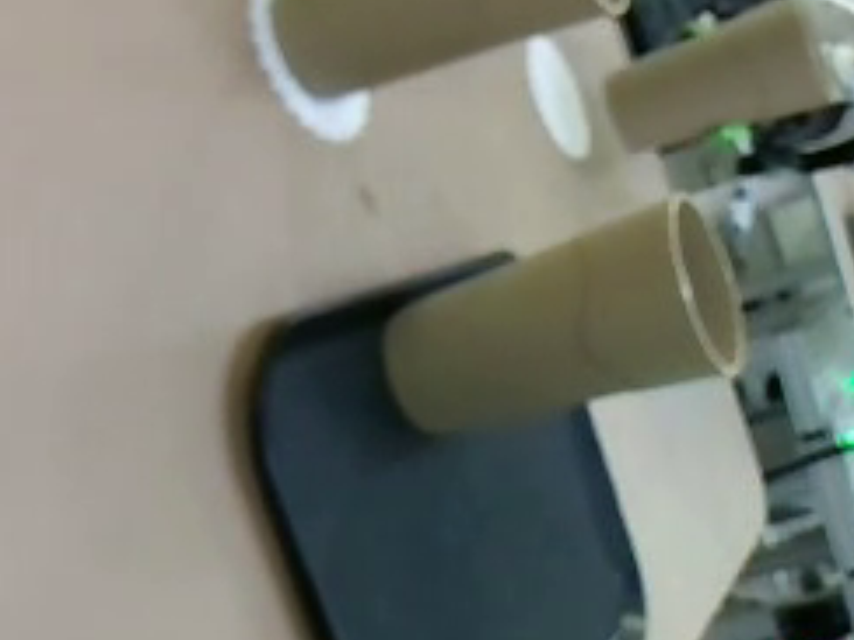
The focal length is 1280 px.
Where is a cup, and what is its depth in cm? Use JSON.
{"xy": [624, 309], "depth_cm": 55.6}
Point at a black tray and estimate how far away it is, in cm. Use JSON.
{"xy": [463, 564], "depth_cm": 63.6}
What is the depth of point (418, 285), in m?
0.65
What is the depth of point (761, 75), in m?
0.94
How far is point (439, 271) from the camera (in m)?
0.68
